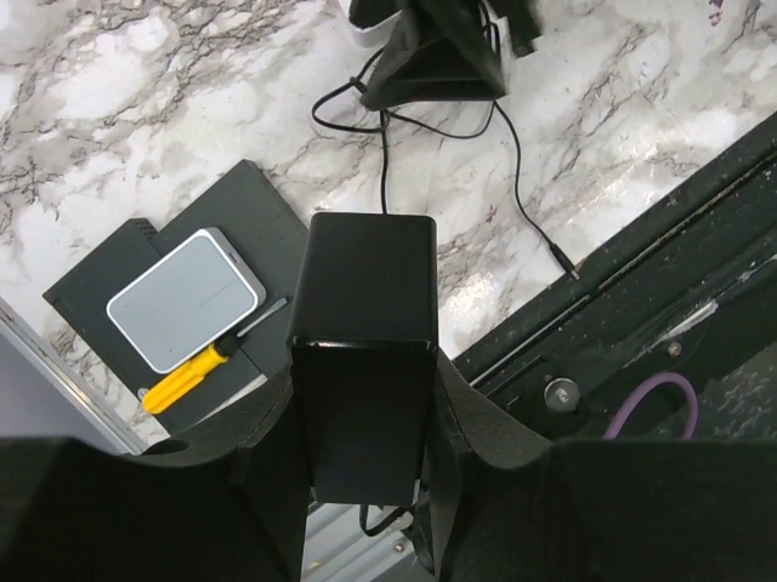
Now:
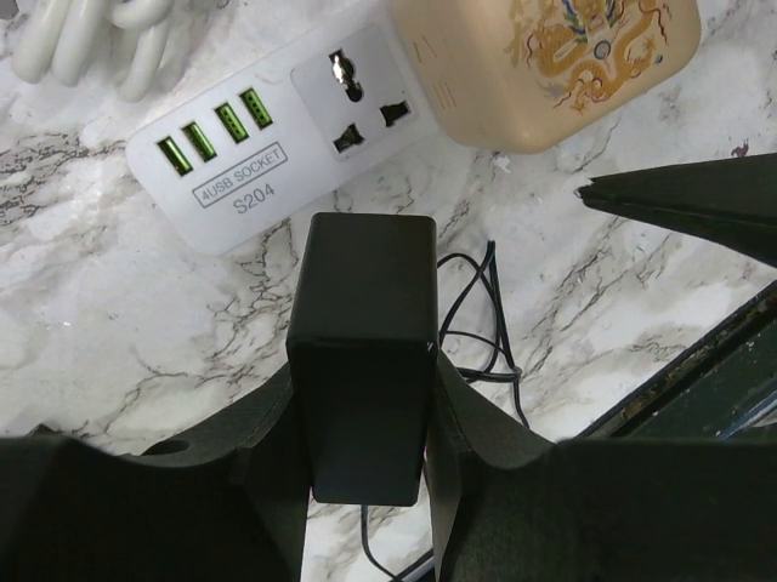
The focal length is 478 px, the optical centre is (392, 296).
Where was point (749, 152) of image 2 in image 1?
[723, 6]
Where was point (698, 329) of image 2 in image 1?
[709, 149]
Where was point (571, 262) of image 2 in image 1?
[588, 81]
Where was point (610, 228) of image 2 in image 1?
[616, 57]
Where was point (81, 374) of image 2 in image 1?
[280, 130]
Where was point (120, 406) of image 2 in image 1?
[296, 156]
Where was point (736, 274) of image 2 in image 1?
[735, 102]
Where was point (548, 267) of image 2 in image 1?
[571, 83]
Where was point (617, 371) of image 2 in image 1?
[639, 180]
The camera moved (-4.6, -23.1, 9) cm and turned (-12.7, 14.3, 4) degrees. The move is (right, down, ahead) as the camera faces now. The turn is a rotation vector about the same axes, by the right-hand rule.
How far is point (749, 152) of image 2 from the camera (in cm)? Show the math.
Match in image 1: (723, 6)
Lens distortion: small
With the camera's turn undone = (723, 6) rotated by (12.7, -14.3, -4) degrees = (585, -130)
Disparity in y = -130 - 152 = -282 px
Pixels from centre = -130 - 296 = -426 px
Depth = (focal length * move down - pixels from centre * move ahead) / disparity = (478 * (-23.1) - (-426) * 9) / (-282) = (-11041.8 - (-3834)) / (-282) = -7207.8 / (-282) = 25.6 cm
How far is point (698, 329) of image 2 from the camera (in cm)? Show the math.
Match in image 1: (709, 149)
Lens distortion: small
With the camera's turn undone = (709, 149) rotated by (12.7, -14.3, -4) degrees = (566, 31)
Disparity in y = 31 - 329 = -298 px
Pixels from centre = 31 - 296 = -265 px
Depth = (focal length * move down - pixels from centre * move ahead) / disparity = (478 * (-23.1) - (-265) * 9) / (-298) = (-11041.8 - (-2385)) / (-298) = -8656.8 / (-298) = 29.0 cm
